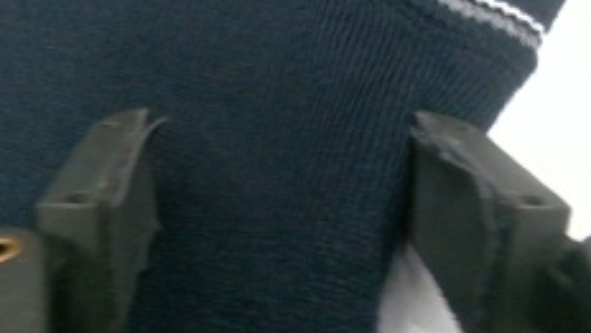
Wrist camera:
line length the vest at x=11, y=1 to the spot at pixel x=197, y=255: 6 centimeters
the vest at x=11, y=1 camera distance: 10 centimeters
the spot at pixel x=436, y=230 ↔ the spot at pixel x=220, y=258 distance: 3 centimeters
depth of the spot at pixel x=498, y=204: 7 centimeters
3D dist the spot at pixel x=284, y=36 to the spot at pixel x=261, y=209: 3 centimeters
